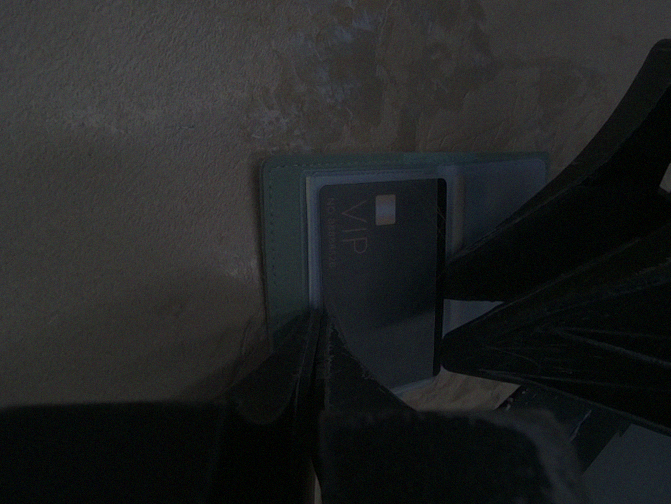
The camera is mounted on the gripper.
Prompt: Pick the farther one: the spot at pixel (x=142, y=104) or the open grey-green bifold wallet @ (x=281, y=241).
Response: the open grey-green bifold wallet @ (x=281, y=241)

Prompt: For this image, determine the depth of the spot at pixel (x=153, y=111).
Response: roughly 0.113 m

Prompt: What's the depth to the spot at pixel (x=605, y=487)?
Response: roughly 0.332 m

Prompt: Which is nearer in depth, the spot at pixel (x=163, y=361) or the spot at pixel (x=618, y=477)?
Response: the spot at pixel (x=163, y=361)

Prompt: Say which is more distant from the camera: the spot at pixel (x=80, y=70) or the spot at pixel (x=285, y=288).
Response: the spot at pixel (x=285, y=288)

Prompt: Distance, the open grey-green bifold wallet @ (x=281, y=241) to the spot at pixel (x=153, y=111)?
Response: roughly 0.054 m

